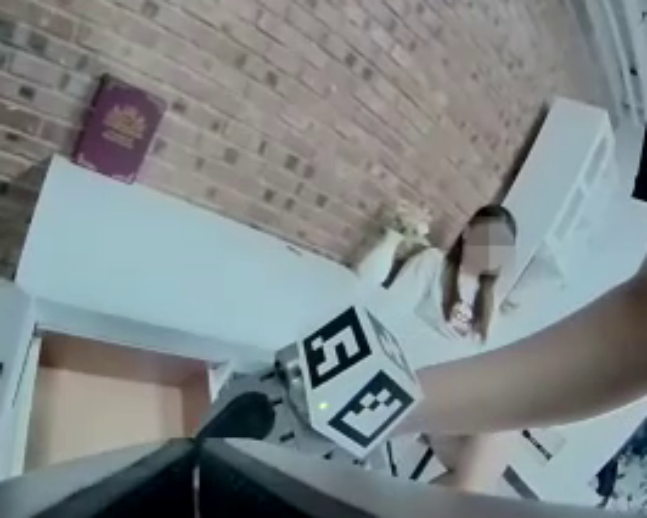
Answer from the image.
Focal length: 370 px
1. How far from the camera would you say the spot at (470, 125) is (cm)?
approx. 138.3 cm
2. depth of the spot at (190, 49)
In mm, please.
approx. 717 mm
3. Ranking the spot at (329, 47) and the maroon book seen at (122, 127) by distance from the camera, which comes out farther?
the spot at (329, 47)
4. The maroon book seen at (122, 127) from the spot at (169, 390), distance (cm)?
approx. 55.1 cm
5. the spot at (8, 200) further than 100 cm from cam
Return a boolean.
false
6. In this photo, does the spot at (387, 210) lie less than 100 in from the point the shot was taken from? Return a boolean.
true
